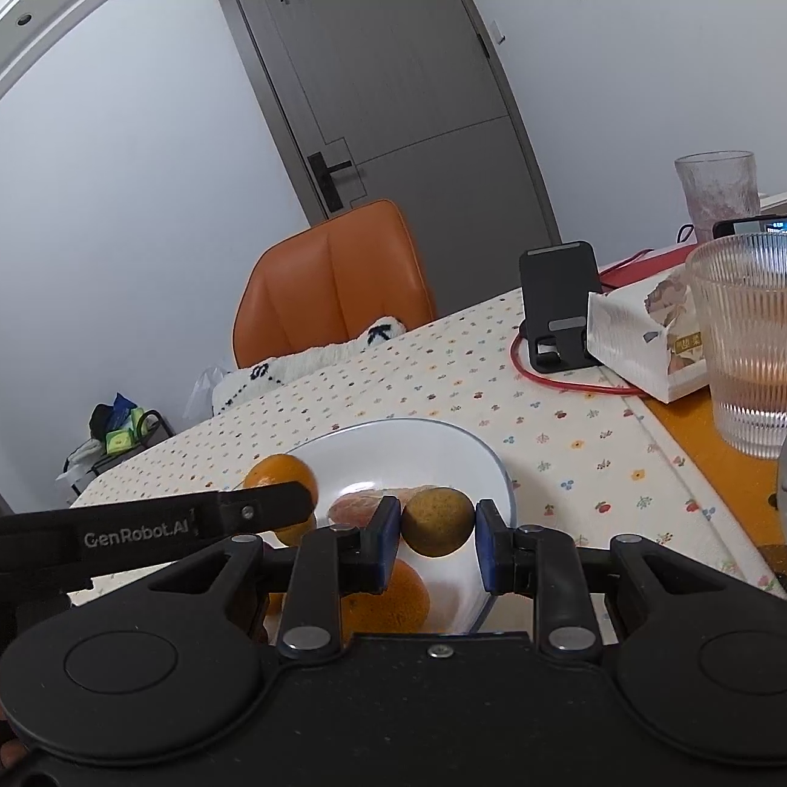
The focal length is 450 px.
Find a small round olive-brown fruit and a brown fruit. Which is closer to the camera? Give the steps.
Small round olive-brown fruit: at (439, 517), depth ≈ 12.8 cm
Brown fruit: at (402, 608), depth ≈ 16.1 cm
Comparison: 12.8 < 16.1
Closer to the camera: small round olive-brown fruit
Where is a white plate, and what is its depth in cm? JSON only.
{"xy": [395, 452], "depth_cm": 26.8}
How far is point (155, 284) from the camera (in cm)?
154.8
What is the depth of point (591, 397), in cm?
28.8
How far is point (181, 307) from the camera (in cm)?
161.0
